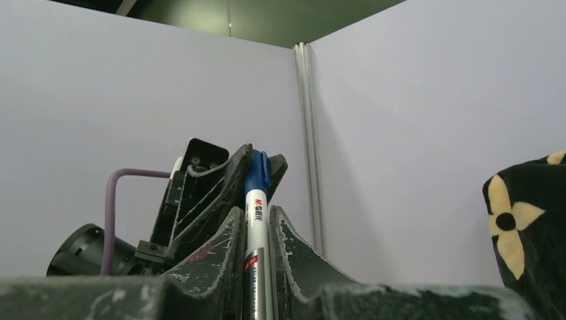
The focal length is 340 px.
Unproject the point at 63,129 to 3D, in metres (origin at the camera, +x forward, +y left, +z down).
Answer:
(0.633, 0.426, -0.059)

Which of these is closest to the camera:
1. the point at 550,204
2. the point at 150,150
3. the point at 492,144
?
the point at 550,204

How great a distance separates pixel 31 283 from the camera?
32 millimetres

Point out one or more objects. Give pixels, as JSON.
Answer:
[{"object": "blue-capped white plastic marker", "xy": [254, 239]}]

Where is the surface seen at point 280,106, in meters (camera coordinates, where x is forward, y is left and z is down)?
(0.974, 0.009, -0.154)

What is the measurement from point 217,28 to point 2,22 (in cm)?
160.2

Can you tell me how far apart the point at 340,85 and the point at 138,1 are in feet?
7.986

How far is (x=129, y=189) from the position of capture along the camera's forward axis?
69.6 centimetres

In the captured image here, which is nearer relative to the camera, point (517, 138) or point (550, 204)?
point (550, 204)

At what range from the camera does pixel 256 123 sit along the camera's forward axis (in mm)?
914

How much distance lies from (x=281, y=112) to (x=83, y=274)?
0.768 m

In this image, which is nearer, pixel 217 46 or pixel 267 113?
pixel 217 46

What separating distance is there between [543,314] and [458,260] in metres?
0.248

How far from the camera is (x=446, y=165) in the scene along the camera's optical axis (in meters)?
0.733

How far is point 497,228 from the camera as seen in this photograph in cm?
56.7

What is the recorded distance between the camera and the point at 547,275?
1.515 feet

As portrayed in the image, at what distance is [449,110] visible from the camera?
72.6 centimetres

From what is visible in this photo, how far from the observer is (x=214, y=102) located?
0.842 metres
